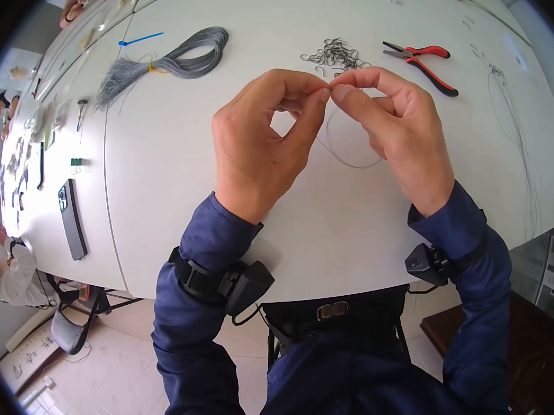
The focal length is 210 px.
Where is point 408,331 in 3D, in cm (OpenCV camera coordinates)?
(82.5, 77.3, 97.8)

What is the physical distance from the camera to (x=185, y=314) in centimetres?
19.0

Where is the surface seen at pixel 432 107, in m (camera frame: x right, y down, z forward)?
(0.120, -0.081, 0.119)

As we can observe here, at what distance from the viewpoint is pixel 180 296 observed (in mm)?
191

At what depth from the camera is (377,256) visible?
228 mm

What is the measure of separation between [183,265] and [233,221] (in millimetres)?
72

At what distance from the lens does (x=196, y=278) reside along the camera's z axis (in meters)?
0.184

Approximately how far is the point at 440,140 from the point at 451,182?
0.113 ft

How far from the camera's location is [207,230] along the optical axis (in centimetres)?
17.6

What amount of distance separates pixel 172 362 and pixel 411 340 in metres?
1.463

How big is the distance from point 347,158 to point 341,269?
0.417 ft

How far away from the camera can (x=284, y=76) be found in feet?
0.388

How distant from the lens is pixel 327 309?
369 mm

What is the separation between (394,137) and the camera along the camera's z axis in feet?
0.404

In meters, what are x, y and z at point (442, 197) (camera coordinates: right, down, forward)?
(0.129, -0.010, 0.129)

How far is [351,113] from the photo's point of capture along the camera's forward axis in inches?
5.43

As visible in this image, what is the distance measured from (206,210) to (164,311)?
0.431ft
